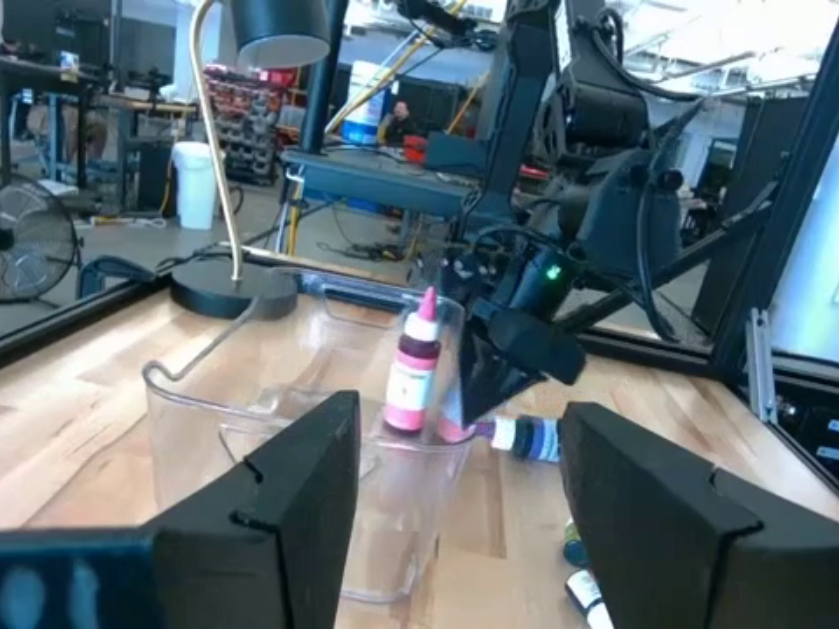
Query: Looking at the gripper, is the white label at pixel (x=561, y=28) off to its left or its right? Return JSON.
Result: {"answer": "right"}
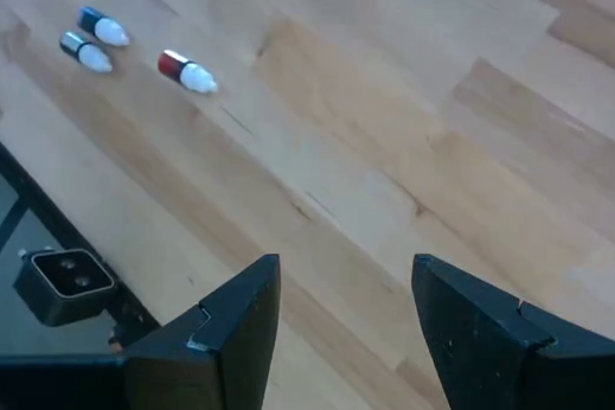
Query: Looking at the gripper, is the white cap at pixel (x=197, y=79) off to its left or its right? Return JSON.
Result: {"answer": "left"}
